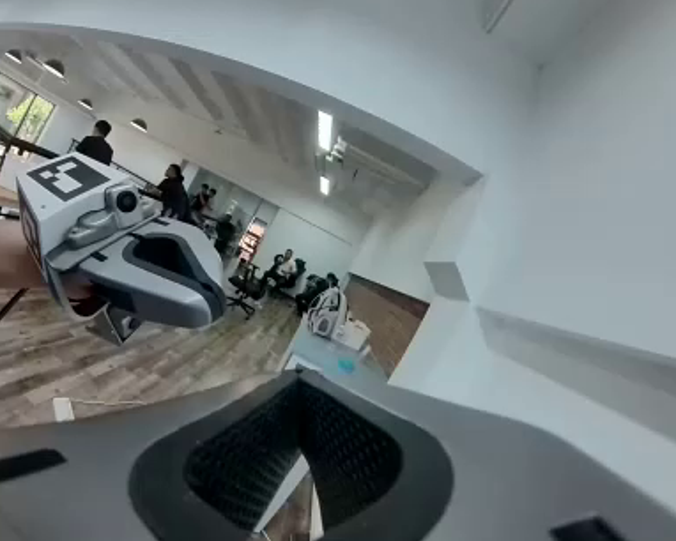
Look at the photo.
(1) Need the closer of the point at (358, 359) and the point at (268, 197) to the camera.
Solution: point at (358, 359)
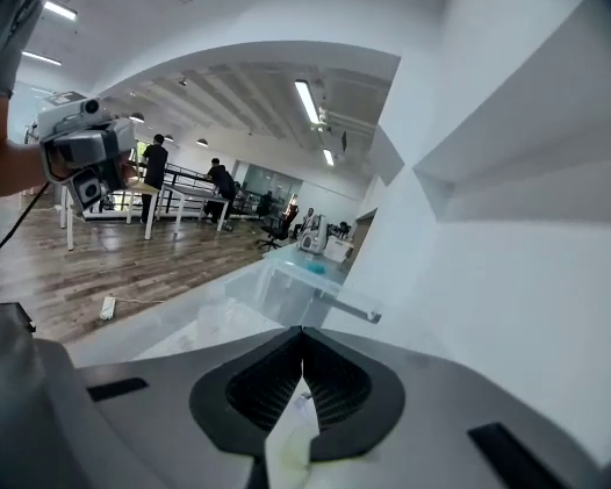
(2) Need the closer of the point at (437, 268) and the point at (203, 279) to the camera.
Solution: point at (437, 268)
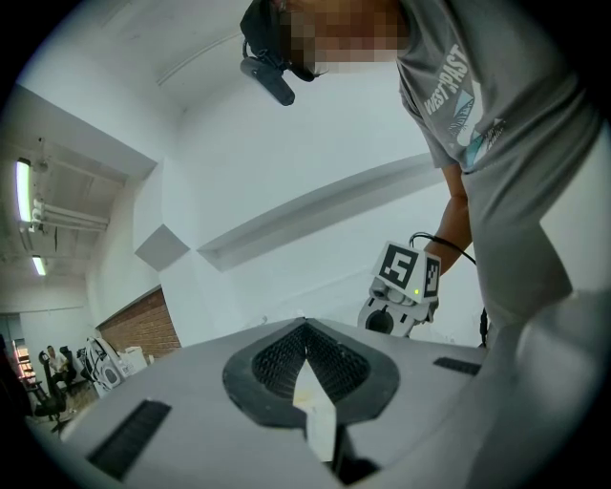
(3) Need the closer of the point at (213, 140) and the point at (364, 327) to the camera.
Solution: point at (364, 327)
